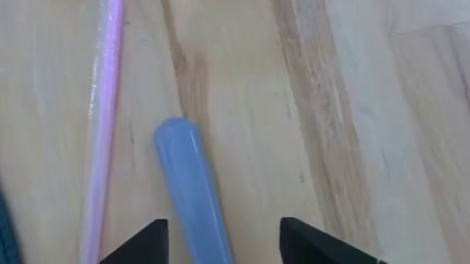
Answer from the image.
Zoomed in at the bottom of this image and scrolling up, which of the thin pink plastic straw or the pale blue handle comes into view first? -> the pale blue handle
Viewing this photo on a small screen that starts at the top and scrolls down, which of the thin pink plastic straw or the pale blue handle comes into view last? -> the pale blue handle
